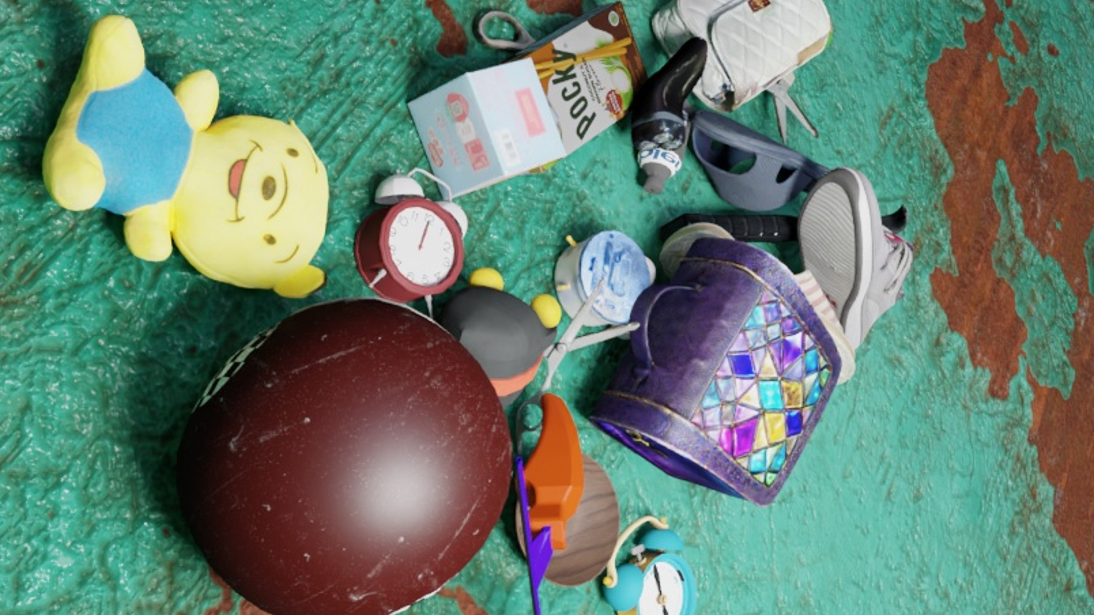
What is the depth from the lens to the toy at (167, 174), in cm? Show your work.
Opposite edges: (61, 109), (325, 278)
True span across the line of sight ≈ 22.8 cm
Span in pixels = √((325 - 61)² + (278 - 109)²) = 313 px
Focal length ≈ 1250 px
Distance = focal length · true span / span in pixels = 1250 · 22.8 / 313 = 91.1 cm
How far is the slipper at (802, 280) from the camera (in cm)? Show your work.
Opposite edges: (663, 242), (855, 366)
True span across the line of sight ≈ 23.7 cm
Span in pixels = √((855 - 663)² + (366 - 242)²) = 229 px
Distance = focal length · true span / span in pixels = 1250 · 23.7 / 229 = 129.4 cm
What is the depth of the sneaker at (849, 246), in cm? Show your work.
Opposite edges: (815, 183), (890, 308)
True span across the line of sight ≈ 15.5 cm
Span in pixels = √((890 - 815)² + (308 - 183)²) = 146 px
Distance = focal length · true span / span in pixels = 1250 · 15.5 / 146 = 132.7 cm
